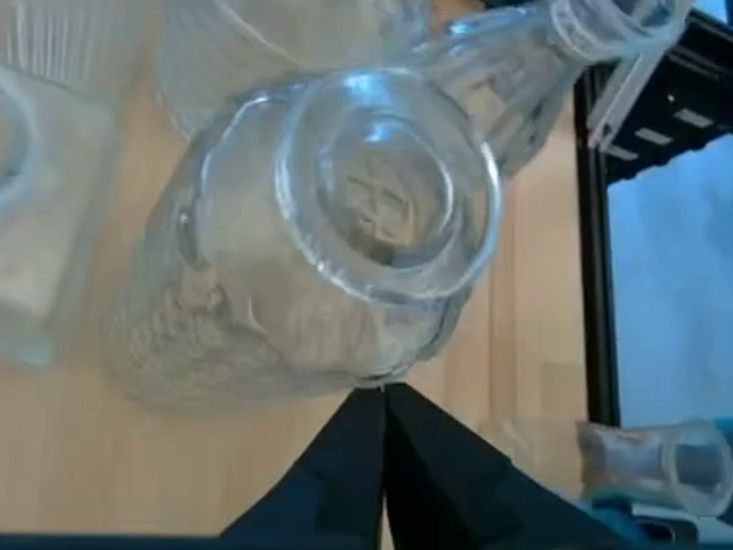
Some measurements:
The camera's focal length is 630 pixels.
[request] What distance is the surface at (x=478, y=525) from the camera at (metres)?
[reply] About 0.060 m.
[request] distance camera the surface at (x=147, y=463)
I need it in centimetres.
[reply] About 31.6 cm.
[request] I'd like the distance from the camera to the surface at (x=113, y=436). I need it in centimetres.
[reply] About 31.1 cm.
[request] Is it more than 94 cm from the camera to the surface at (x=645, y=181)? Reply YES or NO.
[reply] YES.
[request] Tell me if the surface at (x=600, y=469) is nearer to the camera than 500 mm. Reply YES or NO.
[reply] YES.
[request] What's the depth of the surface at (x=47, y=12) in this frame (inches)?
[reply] About 13.6 in.
